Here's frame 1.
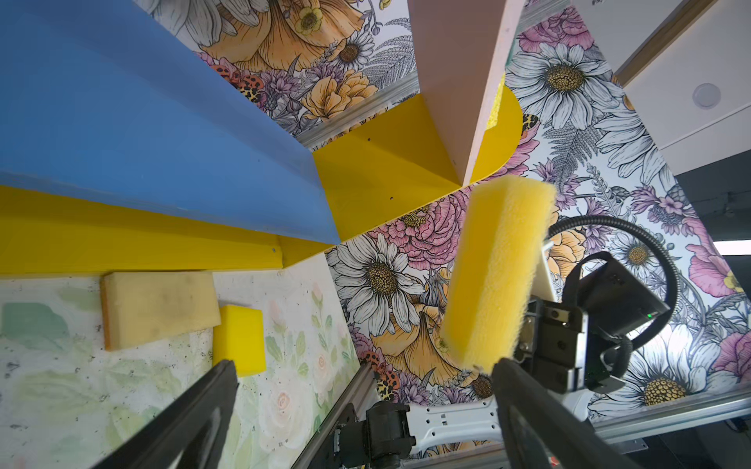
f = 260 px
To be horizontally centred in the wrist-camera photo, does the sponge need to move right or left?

left

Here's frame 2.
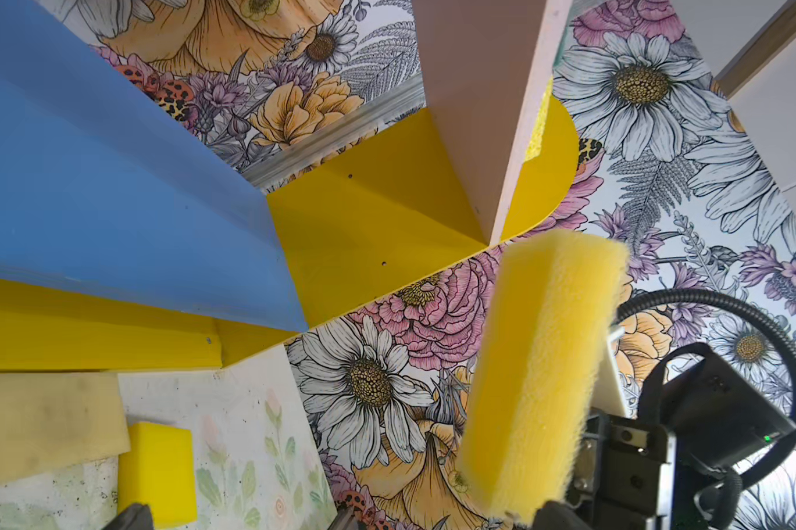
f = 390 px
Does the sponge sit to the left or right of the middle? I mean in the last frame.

right

